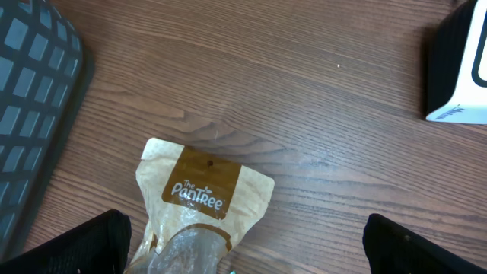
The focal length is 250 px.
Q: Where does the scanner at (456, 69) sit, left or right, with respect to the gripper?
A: right
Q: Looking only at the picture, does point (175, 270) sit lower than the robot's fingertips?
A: yes
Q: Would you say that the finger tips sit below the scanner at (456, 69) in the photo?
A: yes
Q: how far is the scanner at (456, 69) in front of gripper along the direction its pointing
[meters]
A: about 0.17 m
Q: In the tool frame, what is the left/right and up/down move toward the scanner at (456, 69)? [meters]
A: right 0.21 m, up 0.03 m
